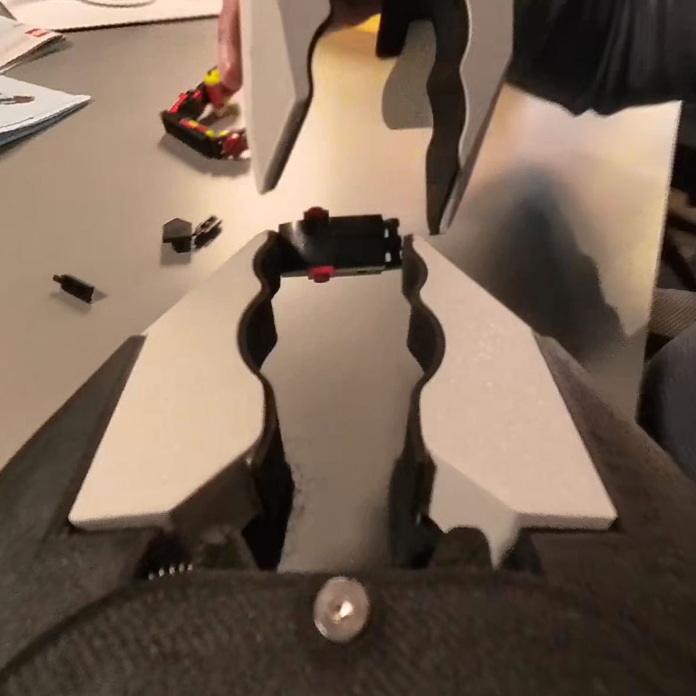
Is the small black lego assembly seen at x=335, y=250 nearer to the point the photo was taken from than the spot at x=532, y=447? Return JSON.
Answer:
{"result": false}
From where the camera is, is the spot at x=174, y=374 the more distant one compared to the spot at x=360, y=344? Return JSON.
Answer:
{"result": false}
Guess how far the spot at x=79, y=356 is from the lens. Use centimeters. Return JSON.
Answer:
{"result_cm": 20.9}
How far away from the viewer does the spot at x=391, y=53 sit (centimeters)? Return JSON.
Answer:
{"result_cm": 17.8}
